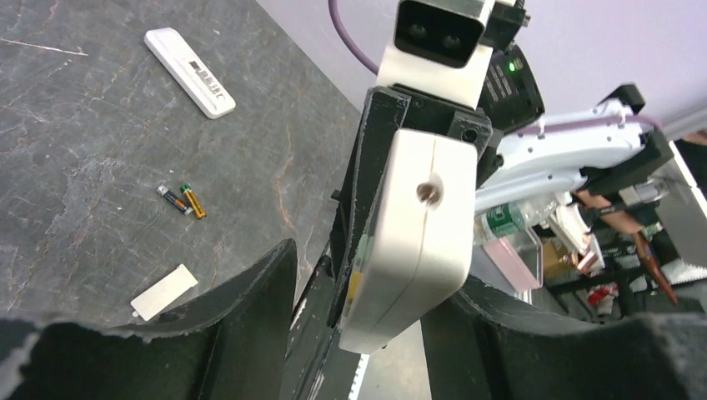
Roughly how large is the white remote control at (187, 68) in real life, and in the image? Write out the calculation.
Physical size: about 13.3 cm
Opposite edges: (155, 30), (225, 114)
Size in the image = sqrt((225 - 155)^2 + (114 - 30)^2) = 109 px
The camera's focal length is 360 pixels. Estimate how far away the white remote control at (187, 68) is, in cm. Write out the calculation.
Distance = focal length * physical size / size in the image = 360 * 13.3 / 109 = 43.9 cm
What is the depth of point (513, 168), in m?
0.36
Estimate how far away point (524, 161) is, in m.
0.36
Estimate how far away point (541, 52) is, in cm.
61.4
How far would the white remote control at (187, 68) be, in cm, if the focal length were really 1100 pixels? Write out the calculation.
Distance = focal length * physical size / size in the image = 1100 * 13.3 / 109 = 134.2 cm
